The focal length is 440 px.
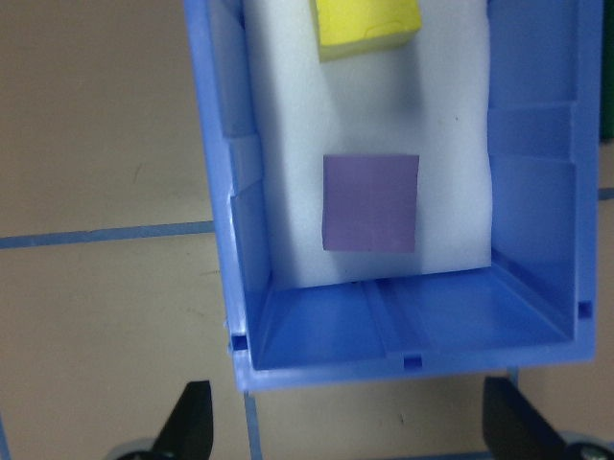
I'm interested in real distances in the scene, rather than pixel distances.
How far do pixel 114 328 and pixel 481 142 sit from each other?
34.5 cm

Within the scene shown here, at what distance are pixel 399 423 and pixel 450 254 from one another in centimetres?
17.4

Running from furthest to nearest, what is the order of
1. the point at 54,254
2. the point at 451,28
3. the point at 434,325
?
the point at 54,254, the point at 451,28, the point at 434,325

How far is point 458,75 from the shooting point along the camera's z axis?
1.051 feet

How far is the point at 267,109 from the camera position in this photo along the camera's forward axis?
32.4 cm

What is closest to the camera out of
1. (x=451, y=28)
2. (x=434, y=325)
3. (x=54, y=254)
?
(x=434, y=325)

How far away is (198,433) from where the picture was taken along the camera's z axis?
0.12m

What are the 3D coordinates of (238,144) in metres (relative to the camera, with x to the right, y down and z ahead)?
(-0.042, -0.049, 0.254)

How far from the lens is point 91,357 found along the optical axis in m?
0.40

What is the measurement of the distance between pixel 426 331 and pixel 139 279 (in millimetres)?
248

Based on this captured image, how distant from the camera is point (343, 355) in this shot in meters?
0.26

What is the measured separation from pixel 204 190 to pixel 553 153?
0.835ft

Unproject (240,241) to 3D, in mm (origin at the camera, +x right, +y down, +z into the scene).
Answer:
(-40, 6, 248)

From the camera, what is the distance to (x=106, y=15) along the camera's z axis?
34.3 cm

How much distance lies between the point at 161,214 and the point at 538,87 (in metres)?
0.29

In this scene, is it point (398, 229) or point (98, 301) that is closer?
point (398, 229)

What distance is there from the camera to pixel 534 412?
0.12 meters

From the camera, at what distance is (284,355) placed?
0.27m

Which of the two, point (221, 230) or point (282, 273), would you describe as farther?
point (282, 273)

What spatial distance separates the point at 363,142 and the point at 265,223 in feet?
0.31

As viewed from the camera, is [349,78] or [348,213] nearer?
[348,213]

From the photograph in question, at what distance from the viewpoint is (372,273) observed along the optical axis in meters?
0.35

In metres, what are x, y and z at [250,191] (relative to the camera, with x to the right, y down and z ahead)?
(-0.039, -0.026, 0.289)
